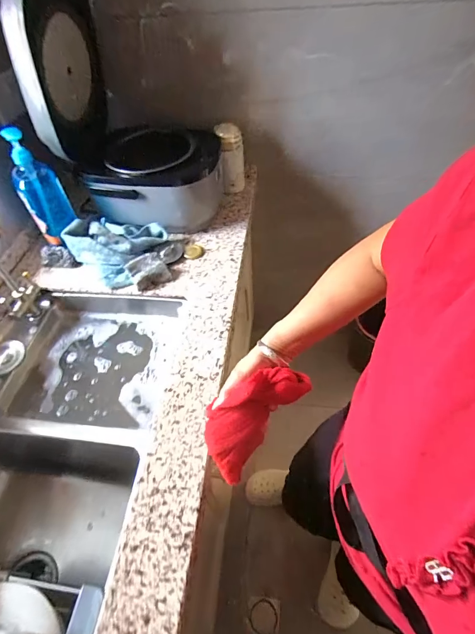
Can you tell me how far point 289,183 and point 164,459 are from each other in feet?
3.261

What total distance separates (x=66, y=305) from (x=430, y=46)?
3.682 feet

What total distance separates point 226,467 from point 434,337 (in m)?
0.333

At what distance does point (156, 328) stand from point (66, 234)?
323 millimetres

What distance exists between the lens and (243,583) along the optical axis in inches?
43.05

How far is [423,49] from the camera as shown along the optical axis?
2.803 ft

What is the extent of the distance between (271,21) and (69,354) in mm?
962

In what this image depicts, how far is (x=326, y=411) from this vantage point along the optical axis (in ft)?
4.901

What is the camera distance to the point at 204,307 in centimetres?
75.8

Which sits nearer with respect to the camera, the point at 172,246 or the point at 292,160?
the point at 172,246

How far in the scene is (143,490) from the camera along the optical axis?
52.8cm

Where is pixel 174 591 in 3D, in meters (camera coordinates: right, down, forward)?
(-0.082, 0.359, 0.445)

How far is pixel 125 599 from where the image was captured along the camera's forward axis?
44.5 centimetres

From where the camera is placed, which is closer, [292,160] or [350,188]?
[292,160]

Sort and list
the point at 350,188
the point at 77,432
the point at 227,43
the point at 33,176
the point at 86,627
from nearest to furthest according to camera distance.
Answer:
the point at 86,627 → the point at 77,432 → the point at 33,176 → the point at 227,43 → the point at 350,188

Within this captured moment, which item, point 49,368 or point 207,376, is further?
point 49,368

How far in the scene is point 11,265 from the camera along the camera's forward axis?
905 millimetres

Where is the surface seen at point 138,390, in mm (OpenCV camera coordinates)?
(-211, 156, 726)

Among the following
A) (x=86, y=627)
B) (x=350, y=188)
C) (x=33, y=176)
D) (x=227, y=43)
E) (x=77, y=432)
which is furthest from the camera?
(x=350, y=188)

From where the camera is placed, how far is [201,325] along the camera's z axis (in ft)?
2.391

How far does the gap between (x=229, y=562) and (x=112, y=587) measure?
32.40 inches

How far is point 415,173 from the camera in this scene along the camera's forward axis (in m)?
1.154

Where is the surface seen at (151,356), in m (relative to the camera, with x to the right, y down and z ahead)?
(-0.197, 0.090, 0.783)
